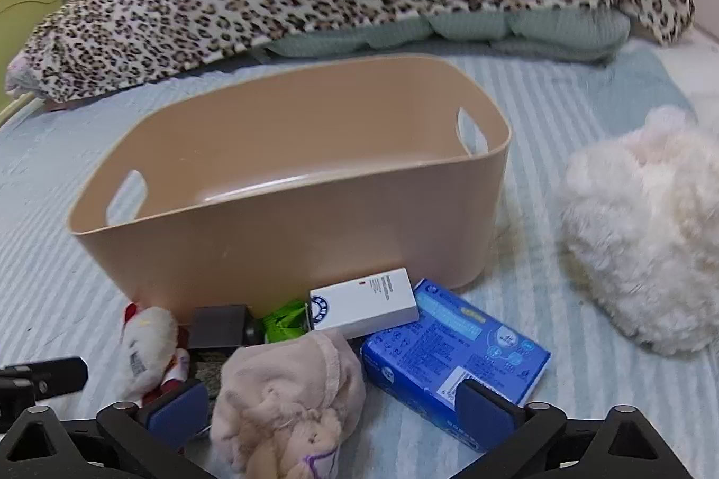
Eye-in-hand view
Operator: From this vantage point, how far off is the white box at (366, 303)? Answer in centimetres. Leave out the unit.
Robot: 22.6
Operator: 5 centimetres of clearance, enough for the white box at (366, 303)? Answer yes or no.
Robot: yes
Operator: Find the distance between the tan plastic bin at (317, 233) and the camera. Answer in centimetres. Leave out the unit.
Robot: 21.4
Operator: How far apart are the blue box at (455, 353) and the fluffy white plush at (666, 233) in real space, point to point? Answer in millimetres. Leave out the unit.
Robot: 156
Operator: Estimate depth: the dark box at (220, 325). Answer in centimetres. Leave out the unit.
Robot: 25.3
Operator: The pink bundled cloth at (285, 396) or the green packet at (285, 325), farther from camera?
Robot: green packet
